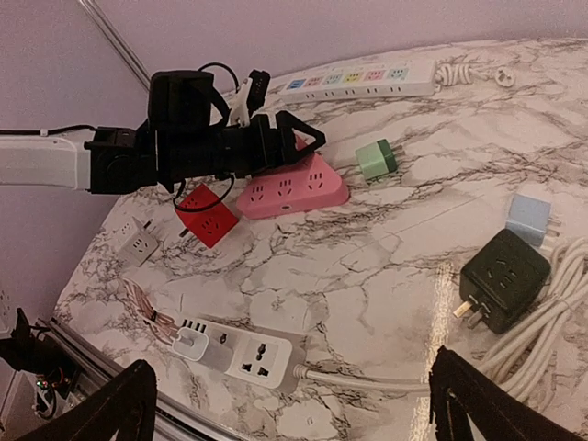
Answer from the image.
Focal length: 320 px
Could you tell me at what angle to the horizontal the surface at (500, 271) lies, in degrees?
2 degrees

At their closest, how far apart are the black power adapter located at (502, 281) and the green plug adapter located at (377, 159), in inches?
7.0 in

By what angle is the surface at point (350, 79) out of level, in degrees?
3 degrees

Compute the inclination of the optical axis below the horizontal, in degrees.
44 degrees

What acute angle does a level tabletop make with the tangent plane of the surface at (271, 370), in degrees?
2 degrees

